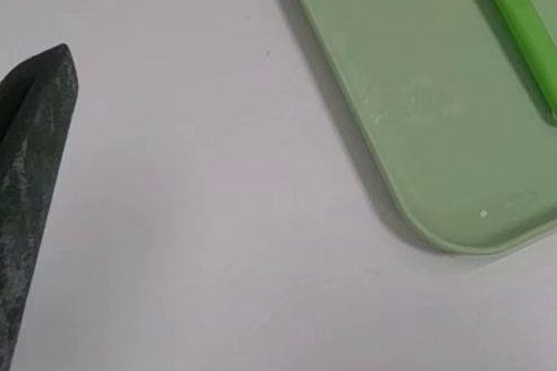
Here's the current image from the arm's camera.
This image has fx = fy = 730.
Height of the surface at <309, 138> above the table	0.000 m
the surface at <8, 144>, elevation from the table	0.209 m
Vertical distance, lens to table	0.303 m
